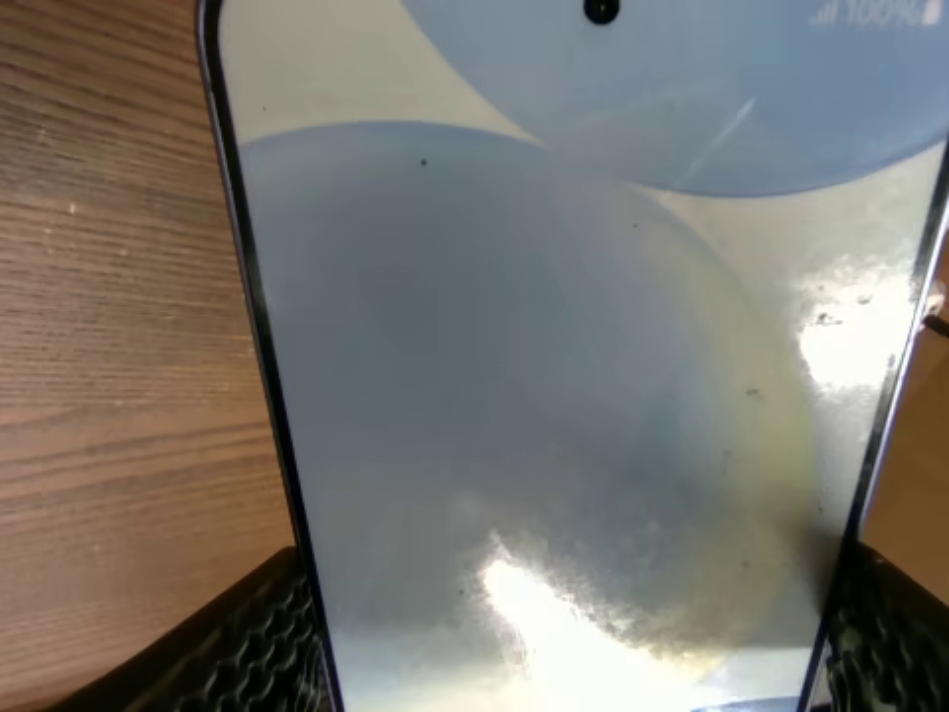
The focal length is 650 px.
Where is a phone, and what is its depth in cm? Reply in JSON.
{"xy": [590, 204], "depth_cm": 7.0}
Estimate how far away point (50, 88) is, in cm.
17.1
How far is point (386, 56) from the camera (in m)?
0.064
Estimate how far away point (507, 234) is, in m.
0.072
